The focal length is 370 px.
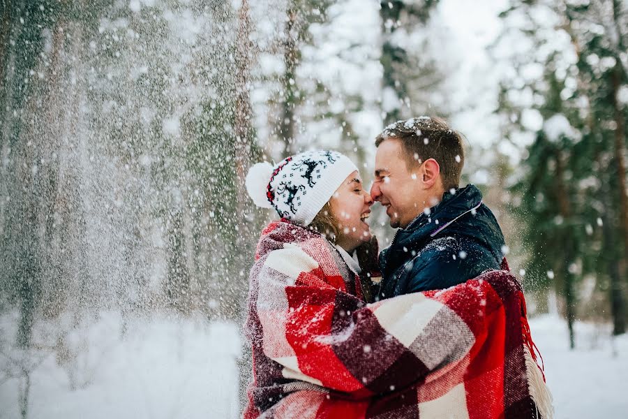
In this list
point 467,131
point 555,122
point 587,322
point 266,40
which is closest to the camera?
point 266,40

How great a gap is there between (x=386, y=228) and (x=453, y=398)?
4.58 m

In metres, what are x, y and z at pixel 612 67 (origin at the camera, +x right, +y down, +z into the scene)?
(5.60, -2.66, 6.99)

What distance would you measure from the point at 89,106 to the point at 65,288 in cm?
216

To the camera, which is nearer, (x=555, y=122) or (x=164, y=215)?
(x=164, y=215)

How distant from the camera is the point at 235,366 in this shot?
4.05 meters

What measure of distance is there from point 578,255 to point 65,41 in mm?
10347

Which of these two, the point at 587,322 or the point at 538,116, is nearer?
the point at 538,116

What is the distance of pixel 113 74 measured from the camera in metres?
4.20

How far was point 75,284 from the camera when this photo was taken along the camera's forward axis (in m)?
4.38

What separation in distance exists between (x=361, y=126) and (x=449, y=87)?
2.05 meters

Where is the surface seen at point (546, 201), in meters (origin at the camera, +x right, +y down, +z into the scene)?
(5.45, -0.19, 8.74)

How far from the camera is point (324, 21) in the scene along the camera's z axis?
4805mm

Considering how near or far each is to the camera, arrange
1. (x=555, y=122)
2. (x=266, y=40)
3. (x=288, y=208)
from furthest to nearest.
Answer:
(x=555, y=122), (x=266, y=40), (x=288, y=208)

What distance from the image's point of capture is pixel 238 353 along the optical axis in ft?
12.9

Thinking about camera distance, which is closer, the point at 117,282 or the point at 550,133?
the point at 117,282

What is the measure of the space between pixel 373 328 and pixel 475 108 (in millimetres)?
6297

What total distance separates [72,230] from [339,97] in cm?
367

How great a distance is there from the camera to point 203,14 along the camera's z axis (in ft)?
12.7

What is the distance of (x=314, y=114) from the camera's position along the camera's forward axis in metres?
4.87

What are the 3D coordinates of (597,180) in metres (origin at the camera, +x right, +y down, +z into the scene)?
(6.63, -0.68, 8.73)

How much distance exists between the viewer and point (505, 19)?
682 cm

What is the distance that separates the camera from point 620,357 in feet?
23.7
